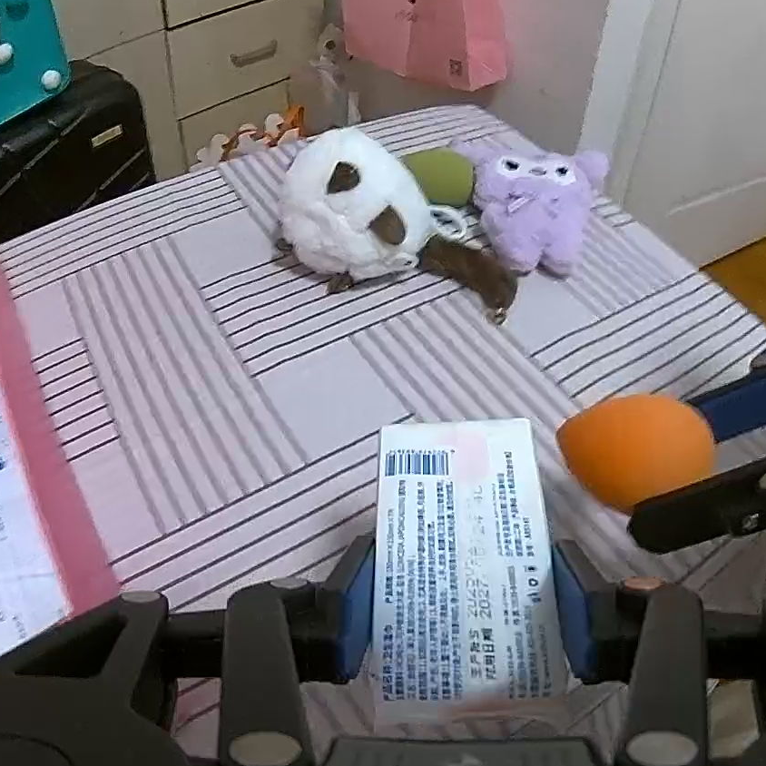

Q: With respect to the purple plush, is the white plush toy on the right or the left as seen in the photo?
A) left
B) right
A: A) left
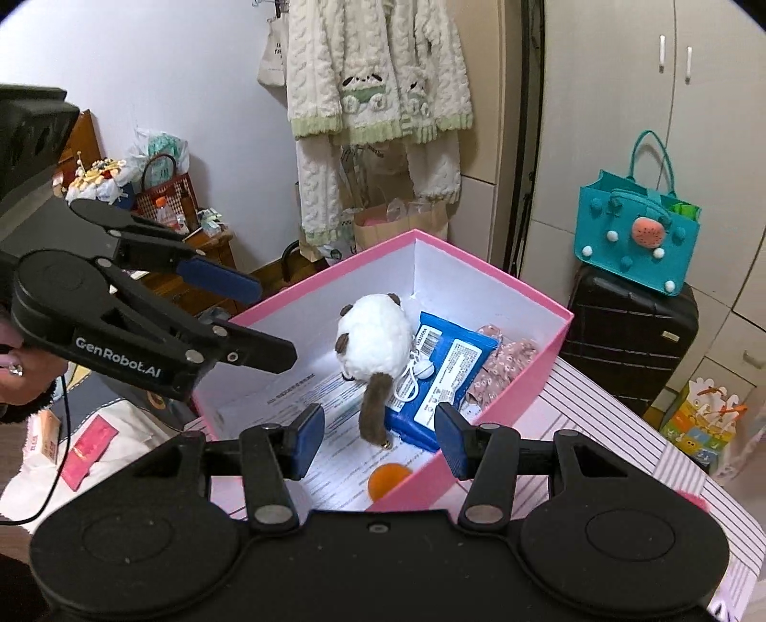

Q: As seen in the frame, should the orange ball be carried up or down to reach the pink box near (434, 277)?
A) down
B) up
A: B) up
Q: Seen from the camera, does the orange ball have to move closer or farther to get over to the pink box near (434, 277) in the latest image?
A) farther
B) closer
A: A) farther
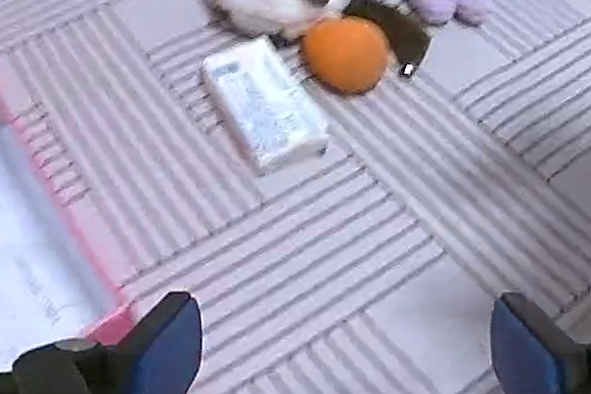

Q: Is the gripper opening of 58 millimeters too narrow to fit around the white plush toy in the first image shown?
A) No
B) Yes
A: B) Yes
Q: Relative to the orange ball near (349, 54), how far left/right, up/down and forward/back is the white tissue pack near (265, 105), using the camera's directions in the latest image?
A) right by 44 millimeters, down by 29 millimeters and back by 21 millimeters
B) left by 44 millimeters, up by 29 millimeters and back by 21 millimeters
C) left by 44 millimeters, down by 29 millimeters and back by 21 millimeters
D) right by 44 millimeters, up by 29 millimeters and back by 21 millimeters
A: C) left by 44 millimeters, down by 29 millimeters and back by 21 millimeters
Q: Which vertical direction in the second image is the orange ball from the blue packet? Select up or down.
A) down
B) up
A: A) down
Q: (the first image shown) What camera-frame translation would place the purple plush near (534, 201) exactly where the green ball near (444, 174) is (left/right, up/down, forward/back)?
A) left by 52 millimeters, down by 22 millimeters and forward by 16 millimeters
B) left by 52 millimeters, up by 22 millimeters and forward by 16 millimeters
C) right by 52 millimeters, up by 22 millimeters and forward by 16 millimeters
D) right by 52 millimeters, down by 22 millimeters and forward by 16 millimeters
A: B) left by 52 millimeters, up by 22 millimeters and forward by 16 millimeters
